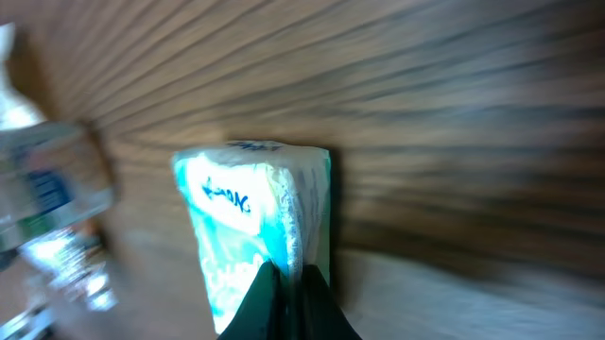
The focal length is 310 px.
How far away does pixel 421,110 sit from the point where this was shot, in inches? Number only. 3.0
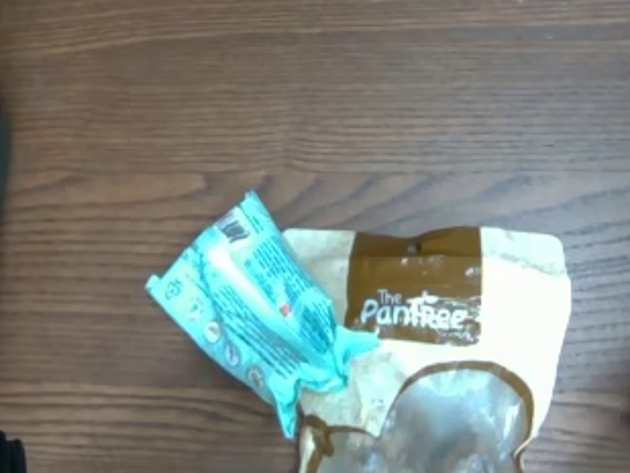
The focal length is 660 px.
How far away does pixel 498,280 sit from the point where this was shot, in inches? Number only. 13.1
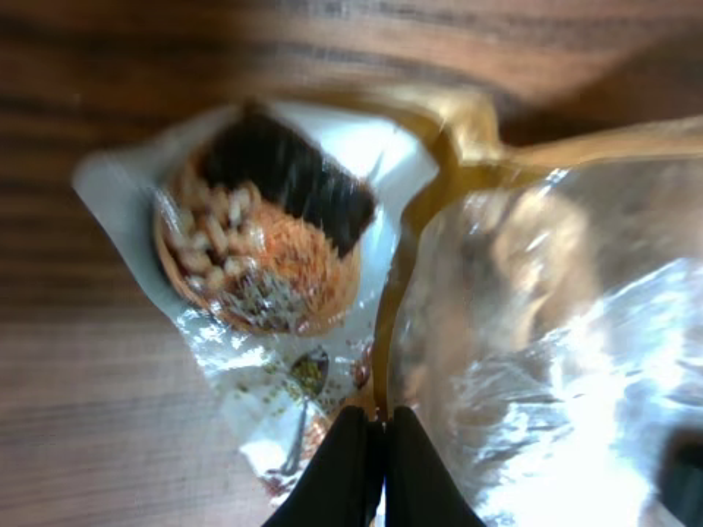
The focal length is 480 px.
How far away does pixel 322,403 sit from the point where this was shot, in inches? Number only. 4.2
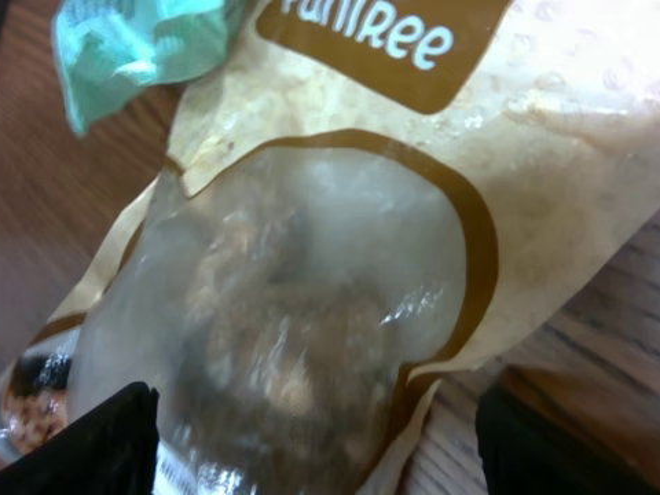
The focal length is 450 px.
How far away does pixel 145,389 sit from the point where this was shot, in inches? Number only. 3.3
